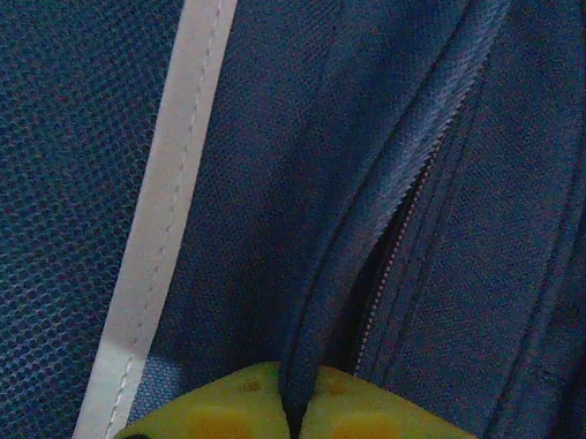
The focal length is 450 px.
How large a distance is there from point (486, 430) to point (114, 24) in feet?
0.46

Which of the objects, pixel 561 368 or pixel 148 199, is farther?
pixel 561 368

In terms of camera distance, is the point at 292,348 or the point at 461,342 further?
the point at 461,342

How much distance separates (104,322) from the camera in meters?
0.10

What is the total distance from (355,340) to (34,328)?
0.228 feet

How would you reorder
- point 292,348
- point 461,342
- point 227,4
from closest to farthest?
1. point 292,348
2. point 227,4
3. point 461,342

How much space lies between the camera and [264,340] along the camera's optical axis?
0.350ft

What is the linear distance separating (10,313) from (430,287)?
9.9 centimetres

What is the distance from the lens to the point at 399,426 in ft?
0.22

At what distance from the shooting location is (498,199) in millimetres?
126

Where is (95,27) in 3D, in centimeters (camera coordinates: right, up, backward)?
(-4.3, 4.1, -9.6)

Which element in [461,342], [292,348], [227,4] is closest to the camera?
[292,348]

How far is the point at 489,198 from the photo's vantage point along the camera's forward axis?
126 mm

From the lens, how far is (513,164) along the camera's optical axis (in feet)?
0.42

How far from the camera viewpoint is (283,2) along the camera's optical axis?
4.16 inches

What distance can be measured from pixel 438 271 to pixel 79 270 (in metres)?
0.09

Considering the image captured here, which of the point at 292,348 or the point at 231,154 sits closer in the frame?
the point at 292,348

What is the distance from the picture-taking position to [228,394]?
7.5cm

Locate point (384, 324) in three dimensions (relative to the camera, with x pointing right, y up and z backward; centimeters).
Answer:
(2.2, -2.6, -11.0)

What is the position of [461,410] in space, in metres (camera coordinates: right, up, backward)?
(0.046, -0.053, -0.122)

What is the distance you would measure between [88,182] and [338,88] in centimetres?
5.9

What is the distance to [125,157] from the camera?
0.316 feet
